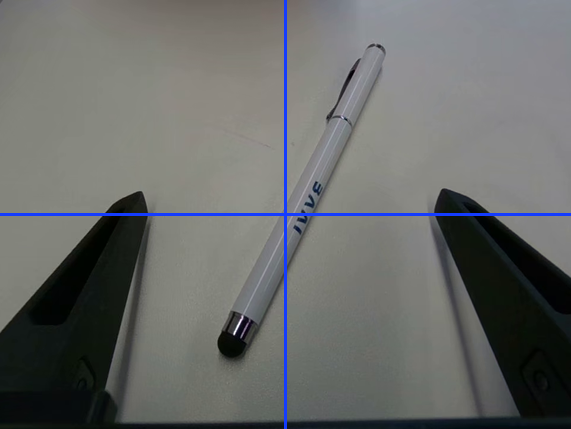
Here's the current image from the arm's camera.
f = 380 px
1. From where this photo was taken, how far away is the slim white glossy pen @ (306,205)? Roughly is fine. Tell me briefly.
The slim white glossy pen @ (306,205) sits about 13cm away.
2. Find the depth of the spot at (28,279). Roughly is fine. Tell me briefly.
12cm or so.
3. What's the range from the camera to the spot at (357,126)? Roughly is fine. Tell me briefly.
Maybe 16cm.
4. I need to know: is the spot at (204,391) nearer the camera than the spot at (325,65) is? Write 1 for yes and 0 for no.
1
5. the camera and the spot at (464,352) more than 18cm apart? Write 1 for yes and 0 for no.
0
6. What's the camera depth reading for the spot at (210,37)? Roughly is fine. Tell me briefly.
About 18cm from the camera.
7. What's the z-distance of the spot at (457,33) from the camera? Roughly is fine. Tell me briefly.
19cm.
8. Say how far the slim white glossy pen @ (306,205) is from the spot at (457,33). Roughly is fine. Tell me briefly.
I get 13cm.
